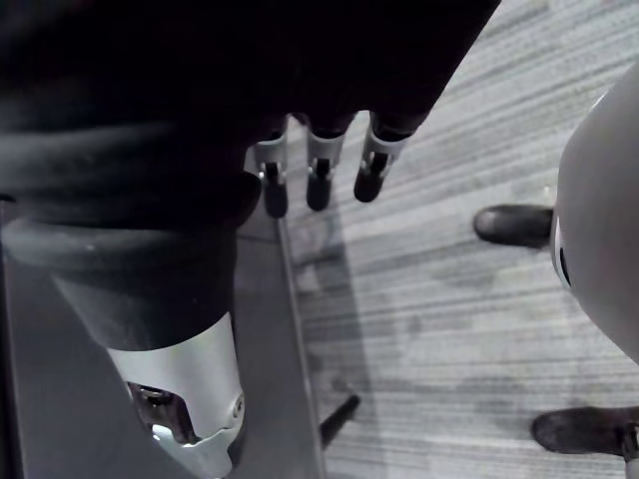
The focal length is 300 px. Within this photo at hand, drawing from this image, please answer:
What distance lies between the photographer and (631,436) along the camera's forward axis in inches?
16.62

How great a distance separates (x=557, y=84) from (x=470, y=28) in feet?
2.015

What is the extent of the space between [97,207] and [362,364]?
26.84 inches

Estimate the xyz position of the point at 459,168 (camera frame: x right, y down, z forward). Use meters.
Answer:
(0.276, -0.157, 0.569)

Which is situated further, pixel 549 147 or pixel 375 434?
pixel 375 434

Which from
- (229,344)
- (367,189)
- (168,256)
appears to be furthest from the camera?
(367,189)

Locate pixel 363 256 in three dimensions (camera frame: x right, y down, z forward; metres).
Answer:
(0.113, 0.012, 0.669)

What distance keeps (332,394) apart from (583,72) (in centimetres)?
76.5

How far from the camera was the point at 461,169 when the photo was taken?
0.567 metres

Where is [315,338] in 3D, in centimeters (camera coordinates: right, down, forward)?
(0.5, 21.2, 73.0)

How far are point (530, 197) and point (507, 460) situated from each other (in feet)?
1.498

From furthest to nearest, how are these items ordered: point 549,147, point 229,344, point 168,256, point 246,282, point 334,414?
point 334,414
point 549,147
point 246,282
point 229,344
point 168,256

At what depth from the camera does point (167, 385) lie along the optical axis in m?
0.071

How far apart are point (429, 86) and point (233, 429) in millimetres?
111

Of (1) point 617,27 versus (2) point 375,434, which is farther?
(2) point 375,434

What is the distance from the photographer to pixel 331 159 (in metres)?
0.147

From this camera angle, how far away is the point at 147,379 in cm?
6.9

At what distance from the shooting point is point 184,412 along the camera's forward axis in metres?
0.076

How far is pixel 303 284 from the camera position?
753 mm

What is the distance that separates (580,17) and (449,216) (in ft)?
1.228

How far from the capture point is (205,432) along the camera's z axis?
0.277 ft

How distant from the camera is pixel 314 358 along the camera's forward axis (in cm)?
73.0

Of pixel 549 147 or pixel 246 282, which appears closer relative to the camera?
pixel 246 282
